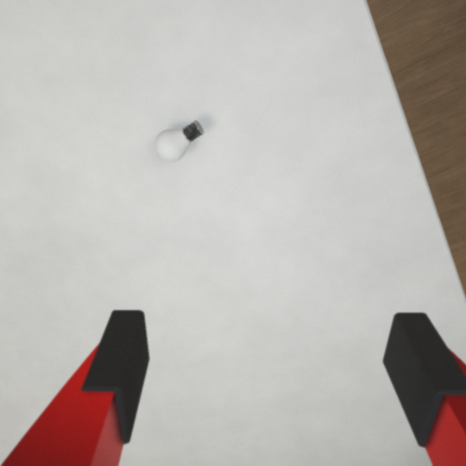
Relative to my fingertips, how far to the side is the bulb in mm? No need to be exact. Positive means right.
-49

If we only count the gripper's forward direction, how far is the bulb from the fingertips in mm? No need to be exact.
209

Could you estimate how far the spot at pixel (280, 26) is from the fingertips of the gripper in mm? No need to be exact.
237

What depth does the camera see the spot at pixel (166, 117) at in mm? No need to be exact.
309

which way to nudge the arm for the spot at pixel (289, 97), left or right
right

